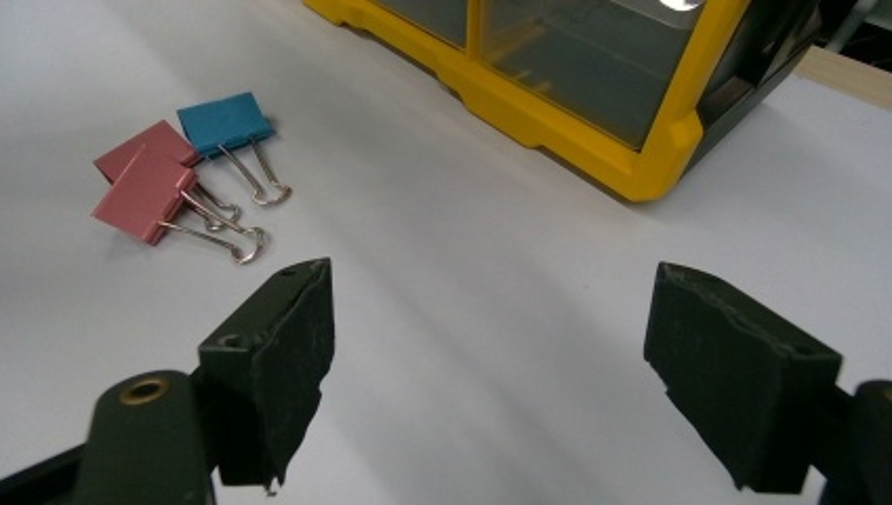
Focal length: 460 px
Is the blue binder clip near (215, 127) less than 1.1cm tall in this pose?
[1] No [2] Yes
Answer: [1] No
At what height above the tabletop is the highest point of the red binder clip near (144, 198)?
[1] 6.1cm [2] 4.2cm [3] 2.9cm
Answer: [3] 2.9cm
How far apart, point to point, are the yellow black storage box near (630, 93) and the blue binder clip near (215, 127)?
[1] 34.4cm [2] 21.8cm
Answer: [2] 21.8cm
